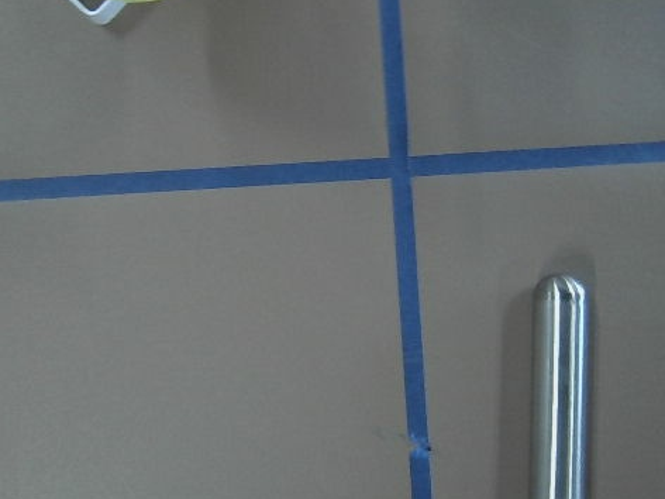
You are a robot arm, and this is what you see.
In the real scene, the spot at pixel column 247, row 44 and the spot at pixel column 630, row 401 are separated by 25.3 centimeters, point to point.
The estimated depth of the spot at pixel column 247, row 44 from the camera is 30.9 centimeters.
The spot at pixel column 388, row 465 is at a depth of 31.5 centimeters.
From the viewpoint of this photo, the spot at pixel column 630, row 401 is 32.1 centimeters away.
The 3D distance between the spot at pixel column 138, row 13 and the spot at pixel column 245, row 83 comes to 5.9 centimeters.
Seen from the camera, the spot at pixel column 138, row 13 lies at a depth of 30.6 centimeters.
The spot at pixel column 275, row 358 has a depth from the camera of 31.2 centimeters.
